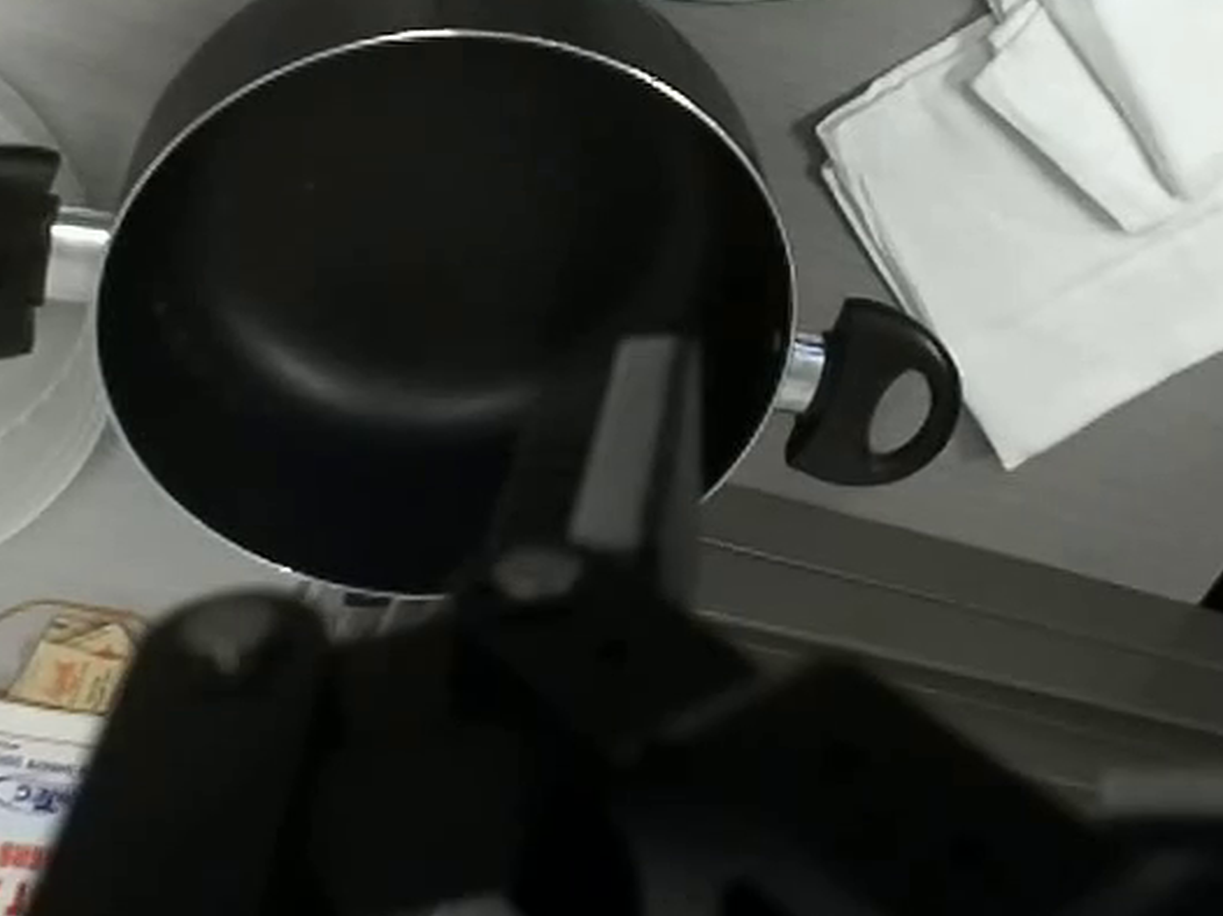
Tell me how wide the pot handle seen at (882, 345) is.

5.8cm

